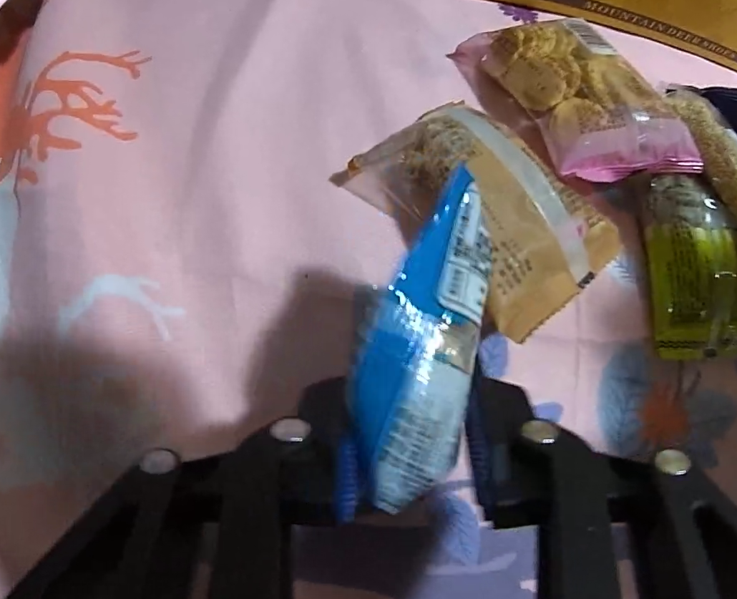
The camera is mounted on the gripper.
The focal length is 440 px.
the spot at pixel (411,550) or the spot at pixel (716,163) farther away	the spot at pixel (716,163)
estimated 3D distance, the spot at pixel (716,163) to the spot at pixel (260,29)	0.228 m
viewer distance to the spot at pixel (300,57)	0.178 m
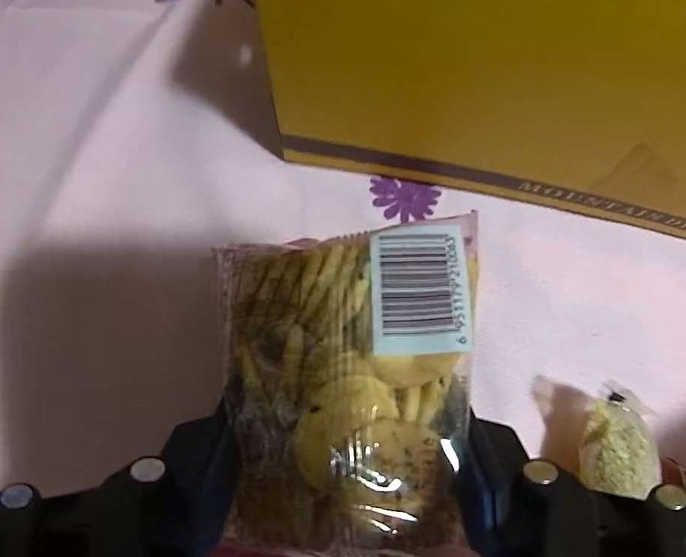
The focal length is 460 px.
the spot at pixel (4,64) or the yellow box at (531,37) farther away	the spot at pixel (4,64)
estimated 3D distance, the spot at pixel (392,286) to the yellow box at (531,37)	0.069 m
viewer distance to the spot at pixel (91,203)	0.165 m
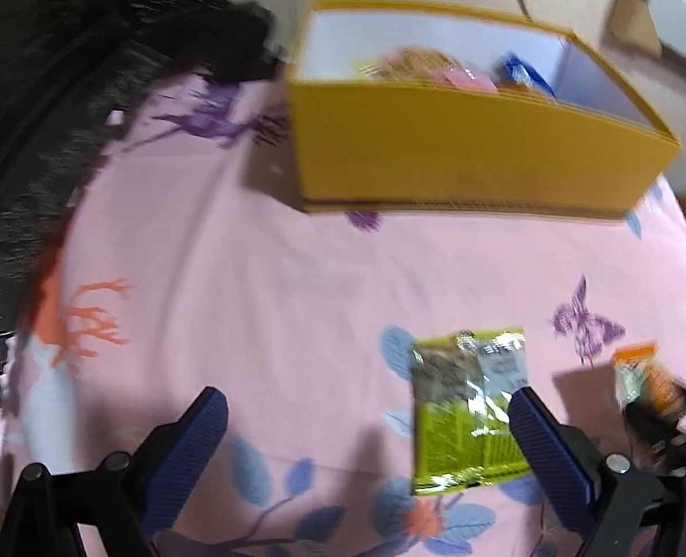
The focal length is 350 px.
the green packet at (466,411) or the yellow box at (469,156) farther away	the yellow box
estimated 3D distance, the green packet at (466,411) to the orange packet at (640,371)	0.115 m
viewer distance to the orange packet at (640,371)	0.148 m
